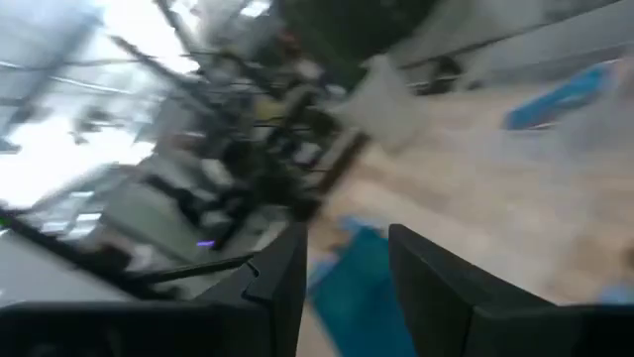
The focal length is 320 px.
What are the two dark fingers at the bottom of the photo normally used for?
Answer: Gripping and holding objects.
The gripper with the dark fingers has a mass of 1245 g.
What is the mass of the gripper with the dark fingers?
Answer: The gripper has a mass of 1245 g.
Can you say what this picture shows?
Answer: It is a blurry, tilted view past two dark gripper fingers, with a teal item between them, a pale tan surface, a bright blue object at the upper right and a cluttered, brightly lit background on the left.
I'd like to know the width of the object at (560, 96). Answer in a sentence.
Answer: In reality, the object at (560, 96) is 1.1 inches wide.
